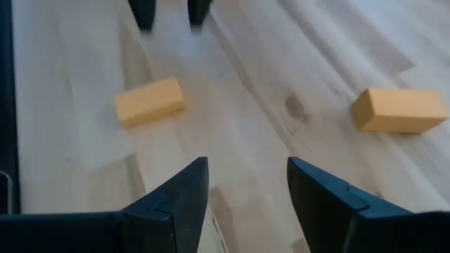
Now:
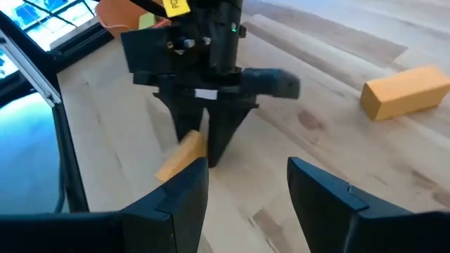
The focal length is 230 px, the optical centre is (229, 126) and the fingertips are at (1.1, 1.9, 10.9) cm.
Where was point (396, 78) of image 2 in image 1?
[396, 94]
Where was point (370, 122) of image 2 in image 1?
[354, 130]
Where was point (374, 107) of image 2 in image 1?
[365, 117]
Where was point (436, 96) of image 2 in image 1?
[424, 126]
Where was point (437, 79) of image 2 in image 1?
[435, 109]
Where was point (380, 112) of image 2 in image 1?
[368, 123]
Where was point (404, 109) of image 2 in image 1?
[391, 129]
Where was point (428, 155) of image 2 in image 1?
[395, 180]
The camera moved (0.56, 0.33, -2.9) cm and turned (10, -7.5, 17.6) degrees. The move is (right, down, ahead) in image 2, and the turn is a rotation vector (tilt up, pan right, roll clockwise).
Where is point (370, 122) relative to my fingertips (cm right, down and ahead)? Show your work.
Same point in image 1: (354, 130)
Lens distortion: small
With the camera's turn undone = (354, 130) rotated by (-10, 7.5, -17.6) degrees = (398, 125)
Disparity in x = 398 - 370 = 28 px
Pixels from centre = 398 - 229 = 169 px
Depth = (focal length · move right - pixels from centre · move ahead) / disparity = (230 · 0.56 - 169 · (-2.9)) / 28 = (128.8 - (-490.1)) / 28 = 618.9 / 28 = 22.1 cm
Right of the camera = (x - centre x) · depth / focal length = (370 - 229) · 22.1 / 230 = 13.5 cm
Down from the camera = (y - centre y) · depth / focal length = (122 - 126) · 22.1 / 230 = -0.4 cm
Offset = (right, down, depth) - fingertips = (13.5, -0.4, 22.1) - (1.1, 1.9, 10.9) = (12.4, -2.3, 11.2) cm
Is that point where the fingertips would close? no
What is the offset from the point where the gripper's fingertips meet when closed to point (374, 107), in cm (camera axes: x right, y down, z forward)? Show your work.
Same point in image 1: (365, 117)
Lens distortion: small
With the camera's turn undone = (365, 117) rotated by (-10, 7.5, -17.6) degrees = (404, 109)
Disparity in x = 404 - 374 = 30 px
Pixels from centre = 404 - 229 = 175 px
Depth = (focal length · move right - pixels from centre · move ahead) / disparity = (230 · 0.56 - 175 · (-2.9)) / 30 = (128.8 - (-507.5)) / 30 = 636.3 / 30 = 21.2 cm
Right of the camera = (x - centre x) · depth / focal length = (374 - 229) · 21.2 / 230 = 13.4 cm
Down from the camera = (y - centre y) · depth / focal length = (107 - 126) · 21.2 / 230 = -1.8 cm
Offset = (right, down, depth) - fingertips = (13.4, -1.8, 21.2) - (1.1, 1.9, 10.9) = (12.3, -3.7, 10.3) cm
Is that point where the fingertips would close? no
